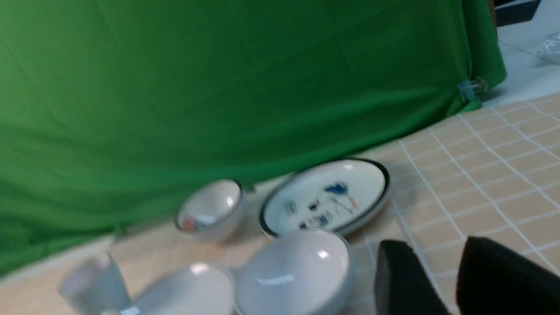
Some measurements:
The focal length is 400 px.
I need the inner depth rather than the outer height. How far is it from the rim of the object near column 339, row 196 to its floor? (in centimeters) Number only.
1.8
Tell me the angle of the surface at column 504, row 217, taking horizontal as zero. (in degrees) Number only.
0
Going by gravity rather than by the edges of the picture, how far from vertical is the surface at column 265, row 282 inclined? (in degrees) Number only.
45
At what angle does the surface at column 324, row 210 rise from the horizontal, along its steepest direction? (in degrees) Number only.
2
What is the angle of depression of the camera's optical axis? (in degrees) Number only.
20
